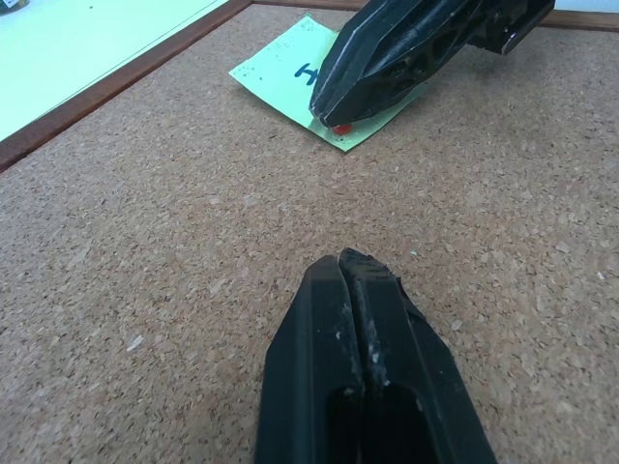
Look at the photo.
Question: How far off is the red pushpin near (340, 128) from whoever took this picture?
Answer: About 15.1 centimeters.

Question: What distance separates point (379, 223) from the camera?
Answer: About 11.8 centimeters.

Question: Looking at this photo, is point (176, 252) farther from the camera than point (568, 133)? Yes or no?
Answer: No.

Question: What is the distance between the camera and point (233, 211)?
Answer: About 12.7 centimeters.

Question: Give the 3D distance separating point (608, 216) and the red pushpin near (340, 128).
Answer: About 9.4 centimeters.

Question: Which one's further back, point (60, 148) or point (608, 216)?
Answer: Point (60, 148).

